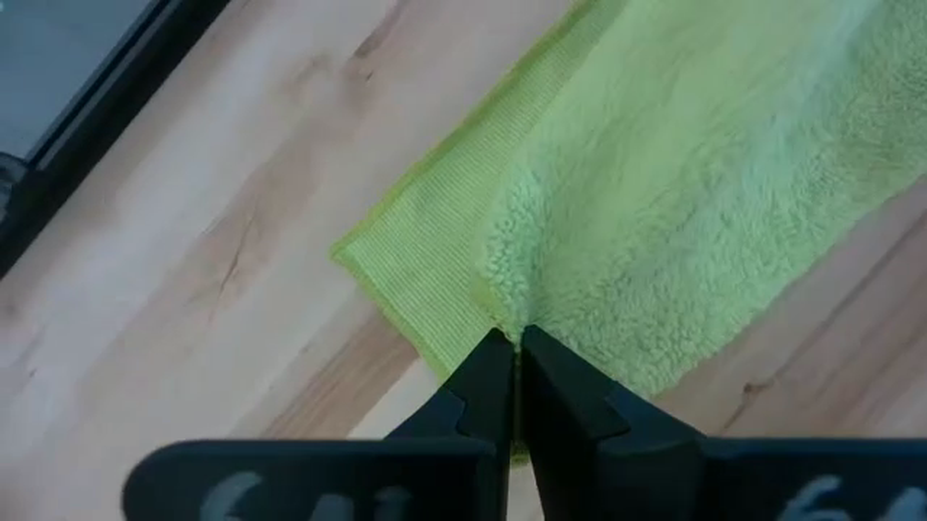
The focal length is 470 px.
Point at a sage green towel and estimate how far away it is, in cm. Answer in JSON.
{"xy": [697, 132], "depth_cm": 15.7}
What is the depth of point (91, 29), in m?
0.287
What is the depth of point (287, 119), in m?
0.239
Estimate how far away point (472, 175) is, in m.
0.200
